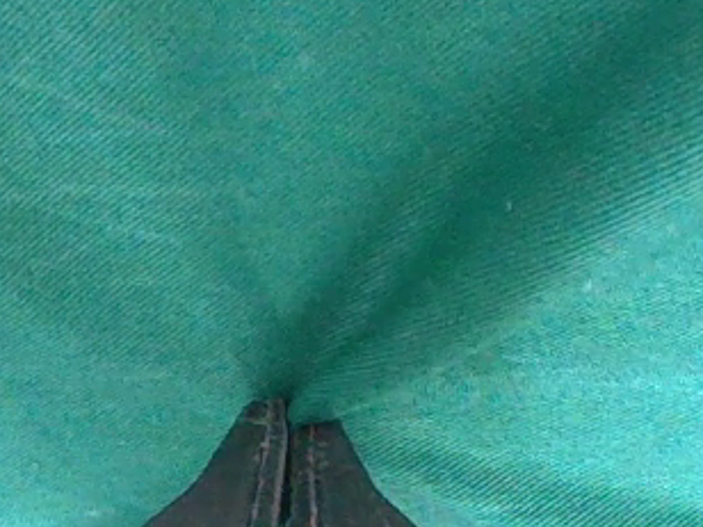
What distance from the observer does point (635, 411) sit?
13.1 cm

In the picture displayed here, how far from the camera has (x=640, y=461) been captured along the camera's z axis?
13.8 cm

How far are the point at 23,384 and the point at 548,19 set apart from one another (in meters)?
0.093

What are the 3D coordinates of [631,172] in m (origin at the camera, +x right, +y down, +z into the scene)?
(0.031, -0.010, 0.112)

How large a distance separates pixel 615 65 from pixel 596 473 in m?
0.060

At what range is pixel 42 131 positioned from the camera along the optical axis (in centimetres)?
12.0

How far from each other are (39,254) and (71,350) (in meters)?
0.018

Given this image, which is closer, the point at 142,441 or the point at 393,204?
the point at 393,204

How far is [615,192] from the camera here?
4.47 inches

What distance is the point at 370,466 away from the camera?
0.471 feet

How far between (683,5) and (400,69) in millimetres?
30

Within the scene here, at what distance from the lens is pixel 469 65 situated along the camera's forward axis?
4.41 inches

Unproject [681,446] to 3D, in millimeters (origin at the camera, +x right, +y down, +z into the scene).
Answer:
(44, 25, 135)

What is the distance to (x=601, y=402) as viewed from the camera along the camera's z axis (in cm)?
13.1

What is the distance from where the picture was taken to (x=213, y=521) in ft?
0.302

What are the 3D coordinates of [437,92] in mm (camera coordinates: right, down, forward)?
(10, -19, 114)

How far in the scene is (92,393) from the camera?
0.484 feet

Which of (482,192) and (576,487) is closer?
(482,192)

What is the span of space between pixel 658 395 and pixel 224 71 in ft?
0.226

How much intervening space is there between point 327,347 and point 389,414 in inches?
0.52

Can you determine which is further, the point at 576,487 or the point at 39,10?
the point at 576,487
